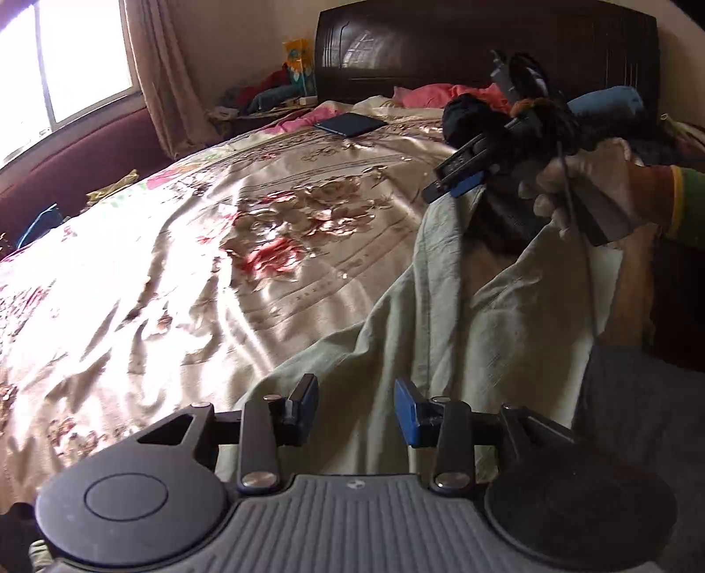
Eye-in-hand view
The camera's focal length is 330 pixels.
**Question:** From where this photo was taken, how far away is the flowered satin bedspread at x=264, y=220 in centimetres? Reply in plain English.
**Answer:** Its depth is about 51.1 centimetres.

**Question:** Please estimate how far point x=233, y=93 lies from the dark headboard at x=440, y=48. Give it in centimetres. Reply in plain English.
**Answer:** ~152.1 centimetres

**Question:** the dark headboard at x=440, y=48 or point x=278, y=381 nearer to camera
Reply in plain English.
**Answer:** Point x=278, y=381, I think.

